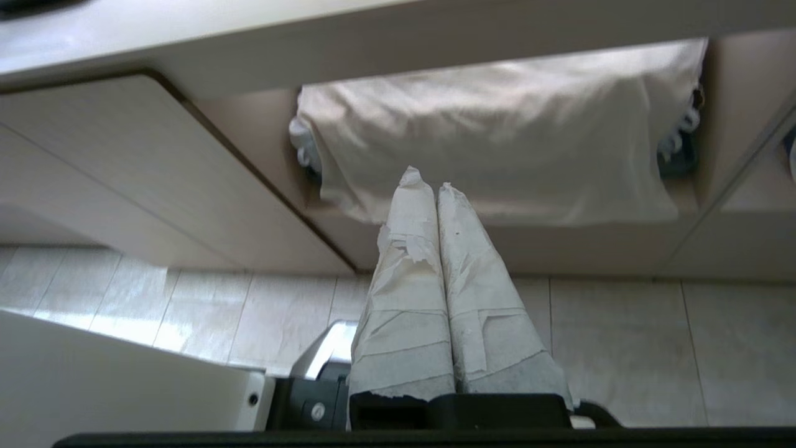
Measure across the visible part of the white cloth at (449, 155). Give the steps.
Physical size ≈ 66.5 cm
Edges: (323, 170), (668, 131)
Size in the image = √((668 − 323)² + (170 − 131)²) = 347 px
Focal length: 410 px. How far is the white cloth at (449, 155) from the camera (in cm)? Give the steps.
Depth = focal length × physical size / size in the image = 410 × 66.5 / 347 = 78.6 cm
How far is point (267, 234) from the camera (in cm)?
105.8
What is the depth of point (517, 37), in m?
0.446
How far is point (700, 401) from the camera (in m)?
0.936
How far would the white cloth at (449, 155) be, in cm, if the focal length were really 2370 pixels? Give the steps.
Depth = focal length × physical size / size in the image = 2370 × 66.5 / 347 = 454.2 cm
